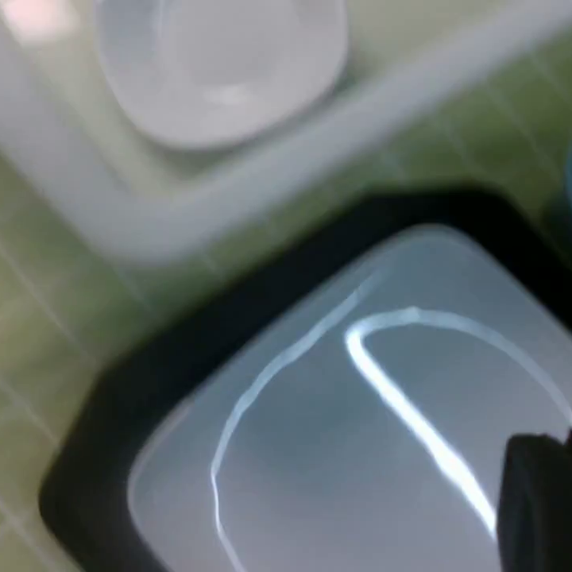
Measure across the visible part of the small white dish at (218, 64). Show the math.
Real size ≈ 12.5 cm
Edge pixels: (106, 74), (340, 74)
Size in the image = 340 - 106 = 234 px
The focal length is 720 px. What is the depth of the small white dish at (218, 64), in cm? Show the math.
Distance = focal length · real size / size in the image = 720 · 12.5 / 234 = 38.5 cm
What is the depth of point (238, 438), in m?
0.377
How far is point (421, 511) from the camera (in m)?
0.391
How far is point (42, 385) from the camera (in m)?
0.365
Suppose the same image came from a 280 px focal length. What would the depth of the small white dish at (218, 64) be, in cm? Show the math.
Distance = focal length · real size / size in the image = 280 · 12.5 / 234 = 15.0 cm
